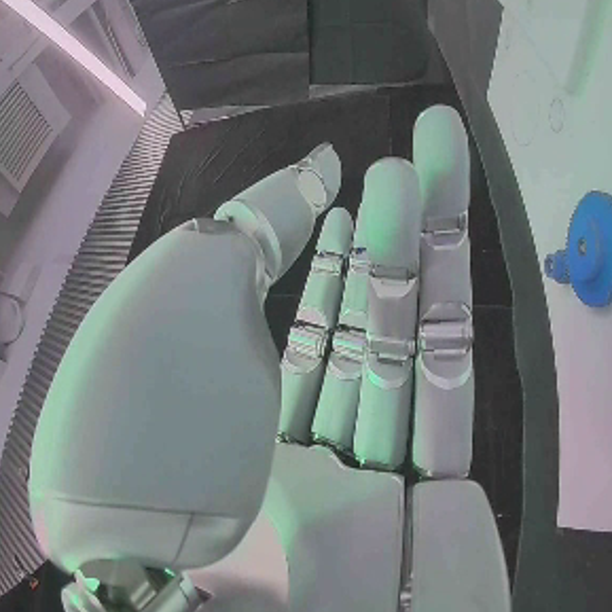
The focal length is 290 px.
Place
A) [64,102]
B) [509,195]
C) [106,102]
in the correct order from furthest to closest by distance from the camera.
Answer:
[106,102] > [64,102] > [509,195]

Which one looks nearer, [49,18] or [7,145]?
[49,18]

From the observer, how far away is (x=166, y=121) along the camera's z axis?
144.2cm

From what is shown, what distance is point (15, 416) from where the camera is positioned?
0.82 metres

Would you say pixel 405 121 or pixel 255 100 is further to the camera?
pixel 255 100

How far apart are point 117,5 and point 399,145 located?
2.82m

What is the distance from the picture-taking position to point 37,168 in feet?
4.05

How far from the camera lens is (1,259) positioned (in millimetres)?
1075

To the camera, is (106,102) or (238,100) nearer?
(238,100)

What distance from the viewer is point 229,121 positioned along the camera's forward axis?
119.6cm

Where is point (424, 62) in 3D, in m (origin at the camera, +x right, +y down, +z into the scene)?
(0.515, -0.766, 0.969)

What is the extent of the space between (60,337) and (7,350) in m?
0.46

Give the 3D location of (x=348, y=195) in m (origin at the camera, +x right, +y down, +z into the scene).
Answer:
(0.140, -0.277, 0.892)

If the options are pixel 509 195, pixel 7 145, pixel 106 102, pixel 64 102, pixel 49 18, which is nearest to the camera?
pixel 509 195

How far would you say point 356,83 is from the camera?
1091 mm

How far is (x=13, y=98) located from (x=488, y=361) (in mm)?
2449

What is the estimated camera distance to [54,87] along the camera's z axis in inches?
47.75

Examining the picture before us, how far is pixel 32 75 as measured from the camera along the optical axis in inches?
39.85

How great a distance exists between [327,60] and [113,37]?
2352mm

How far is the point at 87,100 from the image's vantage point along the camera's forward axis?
1.54 m

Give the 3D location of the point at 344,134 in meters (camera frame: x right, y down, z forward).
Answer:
(0.155, -0.505, 0.999)

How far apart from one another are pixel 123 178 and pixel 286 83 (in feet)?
3.16

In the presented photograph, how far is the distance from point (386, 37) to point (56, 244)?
180.8 centimetres
